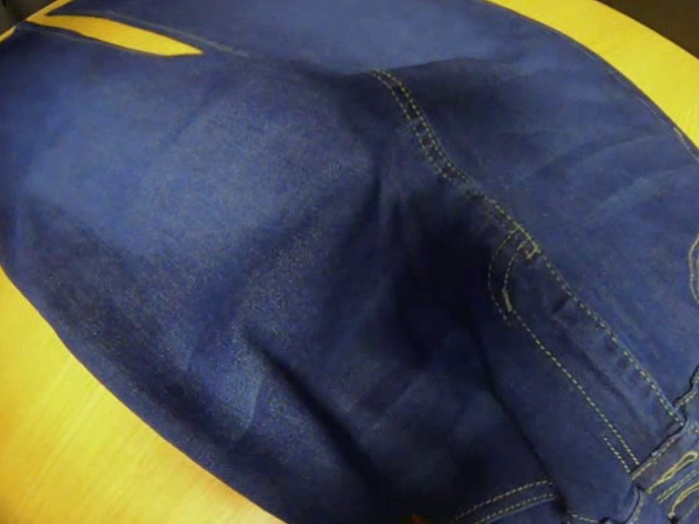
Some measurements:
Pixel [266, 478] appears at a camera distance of 11.3 centimetres.
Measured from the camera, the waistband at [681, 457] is 11.0 centimetres away.
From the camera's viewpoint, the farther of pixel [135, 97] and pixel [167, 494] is pixel [135, 97].
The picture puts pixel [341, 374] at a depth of 12.9 centimetres.
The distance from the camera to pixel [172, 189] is 15.0 centimetres.
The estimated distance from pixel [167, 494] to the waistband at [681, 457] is 20.7 centimetres.
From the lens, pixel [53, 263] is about 14.0 centimetres away.
